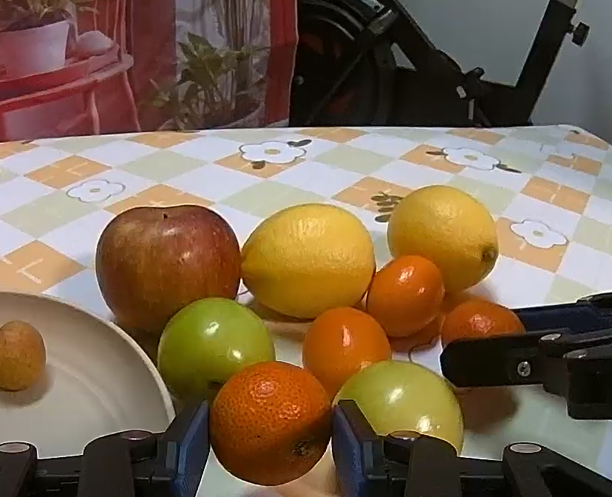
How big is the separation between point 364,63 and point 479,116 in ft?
1.116

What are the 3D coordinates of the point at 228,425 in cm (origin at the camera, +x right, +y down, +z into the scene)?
(-2.0, 4.7, 14.2)

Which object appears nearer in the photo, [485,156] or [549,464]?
[549,464]

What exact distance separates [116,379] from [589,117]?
1.491m

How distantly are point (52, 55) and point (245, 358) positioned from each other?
2.825 ft

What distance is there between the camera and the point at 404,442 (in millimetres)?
111

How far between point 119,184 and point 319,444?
0.312 m

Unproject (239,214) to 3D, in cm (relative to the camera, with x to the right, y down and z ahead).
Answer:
(-4.5, -2.3, 37.0)

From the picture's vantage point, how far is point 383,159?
477 mm

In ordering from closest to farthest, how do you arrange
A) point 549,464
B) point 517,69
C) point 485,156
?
1. point 549,464
2. point 485,156
3. point 517,69

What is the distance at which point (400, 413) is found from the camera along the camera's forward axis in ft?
0.544

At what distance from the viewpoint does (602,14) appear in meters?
1.215

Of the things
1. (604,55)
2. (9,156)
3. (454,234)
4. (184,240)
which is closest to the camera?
(184,240)

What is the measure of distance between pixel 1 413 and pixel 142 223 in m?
0.103

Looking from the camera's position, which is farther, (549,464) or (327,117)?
(327,117)

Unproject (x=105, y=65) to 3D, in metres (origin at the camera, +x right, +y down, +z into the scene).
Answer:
(-0.370, -0.349, 0.951)

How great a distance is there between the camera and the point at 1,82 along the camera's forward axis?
2.581 feet

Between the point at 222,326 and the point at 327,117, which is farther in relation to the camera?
the point at 327,117

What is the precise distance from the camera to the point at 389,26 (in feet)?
4.305

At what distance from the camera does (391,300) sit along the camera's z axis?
254 mm

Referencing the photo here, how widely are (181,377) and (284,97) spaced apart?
1.311 m

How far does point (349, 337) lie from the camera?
0.213m

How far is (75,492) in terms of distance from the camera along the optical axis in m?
0.089
